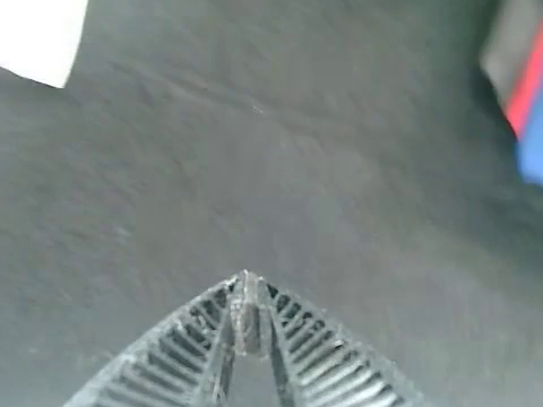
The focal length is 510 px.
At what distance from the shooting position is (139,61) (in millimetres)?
224

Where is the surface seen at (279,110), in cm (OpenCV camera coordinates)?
(0.4, -4.2, 22.9)

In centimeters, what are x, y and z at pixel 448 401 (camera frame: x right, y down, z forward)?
(7.9, 8.8, 22.8)

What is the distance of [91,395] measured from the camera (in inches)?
3.46

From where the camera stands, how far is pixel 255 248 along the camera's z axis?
0.223m

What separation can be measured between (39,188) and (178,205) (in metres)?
0.058

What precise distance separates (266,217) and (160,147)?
0.181 feet

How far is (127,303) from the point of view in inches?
8.55

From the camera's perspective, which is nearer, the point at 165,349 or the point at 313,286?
the point at 165,349

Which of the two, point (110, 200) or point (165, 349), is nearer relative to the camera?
point (165, 349)

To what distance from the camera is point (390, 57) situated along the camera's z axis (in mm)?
235

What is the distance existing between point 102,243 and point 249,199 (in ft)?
0.213

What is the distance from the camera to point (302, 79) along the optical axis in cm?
23.1

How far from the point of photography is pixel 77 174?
219mm

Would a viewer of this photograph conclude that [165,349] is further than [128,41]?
No

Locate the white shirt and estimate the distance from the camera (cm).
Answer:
(3, 1), 21.8 cm

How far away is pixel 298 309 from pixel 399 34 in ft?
0.546

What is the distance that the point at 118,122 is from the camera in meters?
0.222
